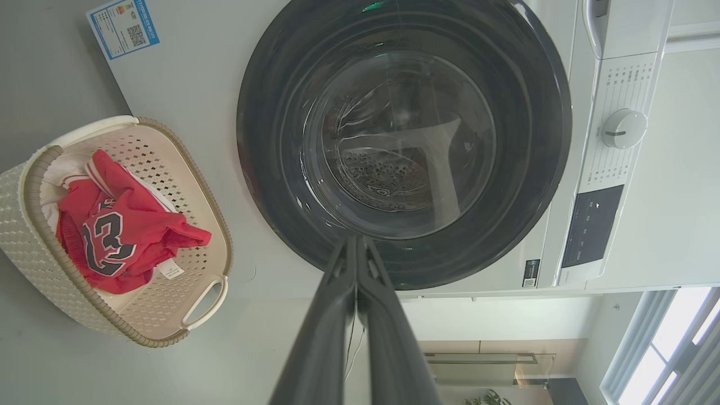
The width of the dial is 5 cm.
From the lens, the dial is about 33 cm away.
